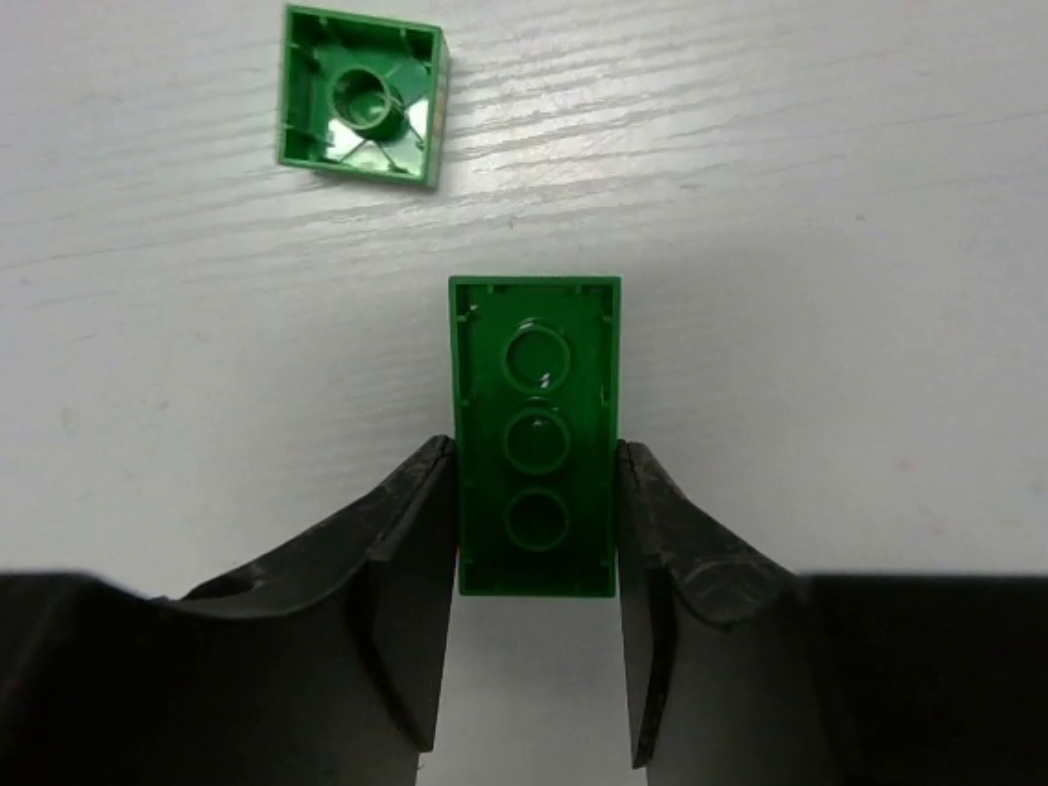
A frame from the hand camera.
Compute the real length of the green brick at (535,340). [centimeters]

6.4

Report the depth value at the green brick at (535,340). [centimeters]

13.7

How far should the jaws open to grab the green brick at (535,340) in centimeters?

3.1

